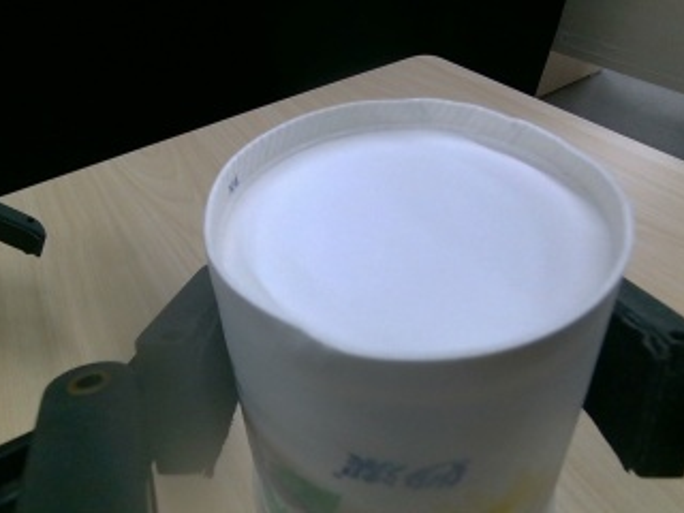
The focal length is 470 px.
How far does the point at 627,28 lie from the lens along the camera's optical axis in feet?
4.605

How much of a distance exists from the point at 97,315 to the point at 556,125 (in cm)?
41.1

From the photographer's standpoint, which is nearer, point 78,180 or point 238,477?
point 238,477

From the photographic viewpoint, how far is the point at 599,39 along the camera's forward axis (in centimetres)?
148.3

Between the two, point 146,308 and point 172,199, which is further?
point 172,199

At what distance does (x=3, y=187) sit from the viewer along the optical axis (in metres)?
0.685

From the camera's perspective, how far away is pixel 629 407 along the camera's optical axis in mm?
72

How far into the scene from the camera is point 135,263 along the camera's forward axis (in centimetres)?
33.1

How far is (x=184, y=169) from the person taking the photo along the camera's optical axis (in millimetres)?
417

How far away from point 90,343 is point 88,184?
18.8 cm

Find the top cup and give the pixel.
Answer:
(420, 311)

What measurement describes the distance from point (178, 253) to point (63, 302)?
0.078 meters

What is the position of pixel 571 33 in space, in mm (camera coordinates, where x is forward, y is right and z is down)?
(1547, 785, -763)

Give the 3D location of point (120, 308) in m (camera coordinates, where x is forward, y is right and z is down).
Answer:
(0.302, -0.141, 0.034)

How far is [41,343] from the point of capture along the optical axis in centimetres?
28.6

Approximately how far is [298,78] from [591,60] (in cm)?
120.0

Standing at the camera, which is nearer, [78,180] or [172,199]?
[172,199]

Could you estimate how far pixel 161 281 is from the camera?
0.317m
